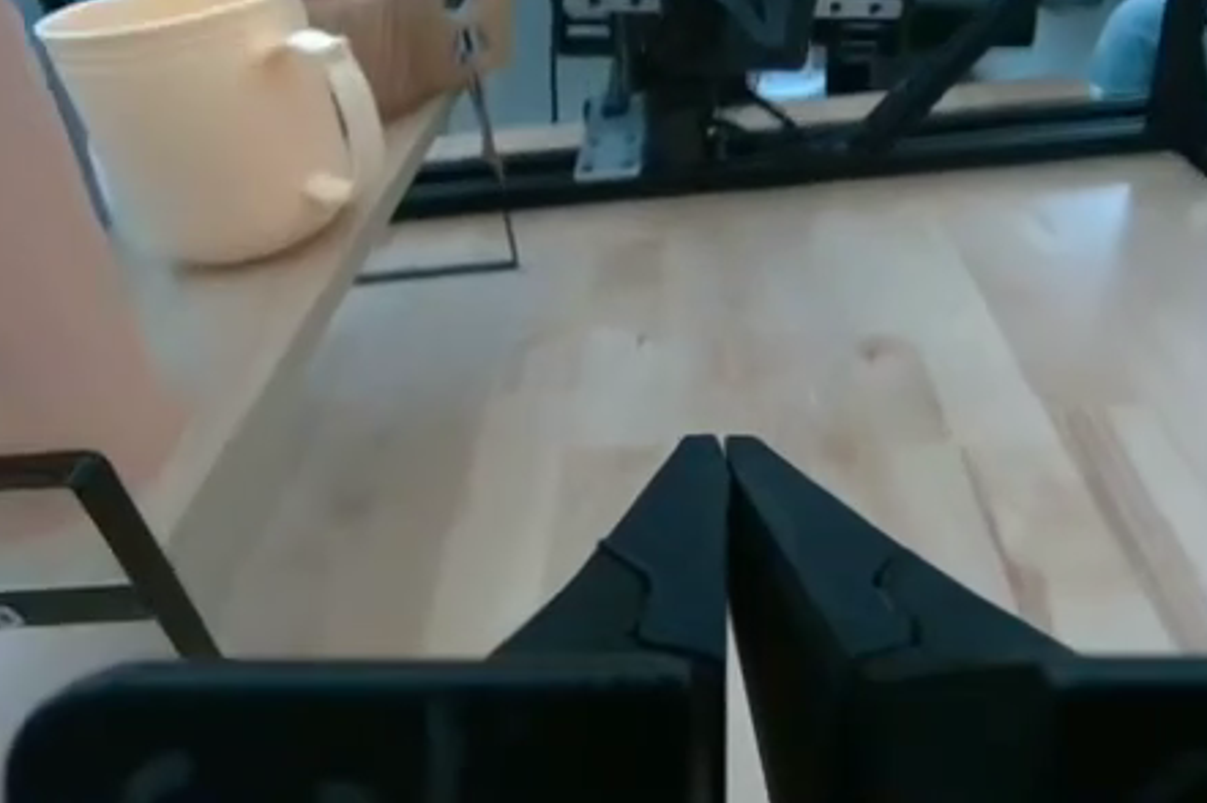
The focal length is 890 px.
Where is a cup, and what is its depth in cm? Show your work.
Pixel: (214, 88)
Edge pixels: (97, 160), (350, 56)
Apparent span = √((350 - 97)² + (160 - 56)²) = 274 px
Actual span ≈ 9.6 cm
Distance = focal length × actual span / apparent span = 890 × 9.6 / 274 = 31.2 cm
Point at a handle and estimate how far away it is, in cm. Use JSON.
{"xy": [323, 47], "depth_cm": 28.9}
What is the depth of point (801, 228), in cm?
61.9
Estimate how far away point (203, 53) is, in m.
0.28
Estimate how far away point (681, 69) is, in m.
0.43
